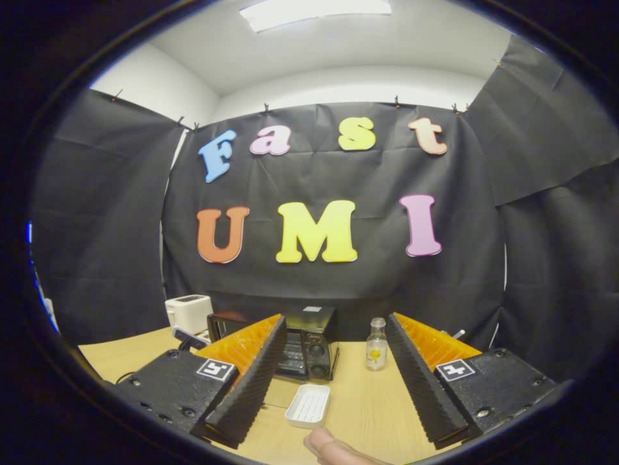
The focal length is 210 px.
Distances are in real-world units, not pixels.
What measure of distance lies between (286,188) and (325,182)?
0.190 metres

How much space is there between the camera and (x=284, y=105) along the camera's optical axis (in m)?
1.089

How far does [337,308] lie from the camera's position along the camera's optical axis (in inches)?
32.17

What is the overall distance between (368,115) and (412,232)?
78.3 centimetres

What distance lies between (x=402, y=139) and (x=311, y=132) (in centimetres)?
48.9

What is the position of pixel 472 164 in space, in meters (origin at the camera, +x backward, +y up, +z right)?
(-0.753, 0.407, 0.813)

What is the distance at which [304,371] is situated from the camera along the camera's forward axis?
1.374ft

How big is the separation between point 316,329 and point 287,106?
1.336 meters

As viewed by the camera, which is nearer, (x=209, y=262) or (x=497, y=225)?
(x=497, y=225)

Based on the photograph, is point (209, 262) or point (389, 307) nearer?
point (389, 307)

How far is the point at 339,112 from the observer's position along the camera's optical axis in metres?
1.004

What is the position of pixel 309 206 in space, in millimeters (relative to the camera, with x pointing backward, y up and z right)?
(-938, 132, 0)

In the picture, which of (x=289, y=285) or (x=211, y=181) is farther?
(x=211, y=181)

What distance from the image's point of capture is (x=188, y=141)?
3.651ft

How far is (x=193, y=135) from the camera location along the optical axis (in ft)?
3.700

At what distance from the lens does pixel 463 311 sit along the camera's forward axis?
671 millimetres

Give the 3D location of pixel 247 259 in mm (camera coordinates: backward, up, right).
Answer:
(-939, -141, -296)

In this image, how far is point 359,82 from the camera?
4.139 ft

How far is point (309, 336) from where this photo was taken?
421 millimetres

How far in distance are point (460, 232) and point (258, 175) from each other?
3.342ft

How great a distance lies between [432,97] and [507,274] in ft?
4.992
